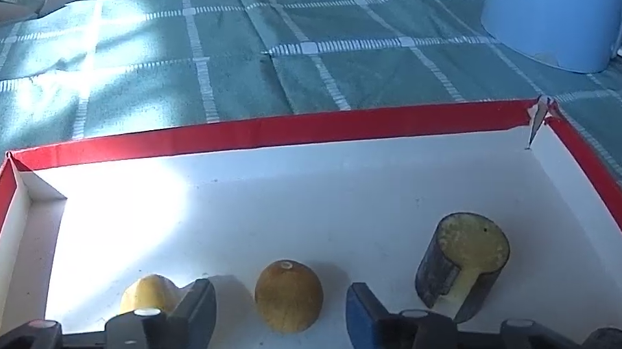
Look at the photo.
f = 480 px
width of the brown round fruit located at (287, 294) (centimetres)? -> 2.7 centimetres, roughly.
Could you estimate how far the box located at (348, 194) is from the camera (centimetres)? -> Its depth is about 25.2 centimetres.
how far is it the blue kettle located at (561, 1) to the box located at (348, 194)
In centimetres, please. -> Roughly 30.1 centimetres.
